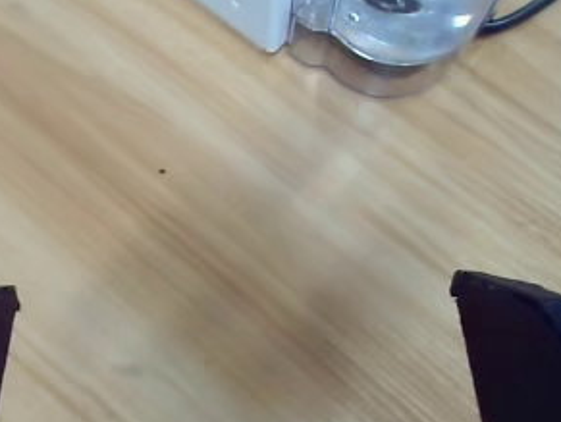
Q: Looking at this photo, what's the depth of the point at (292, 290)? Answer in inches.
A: 9.8in
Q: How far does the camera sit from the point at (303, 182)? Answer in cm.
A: 26.7cm
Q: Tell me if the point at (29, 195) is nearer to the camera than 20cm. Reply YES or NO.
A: NO
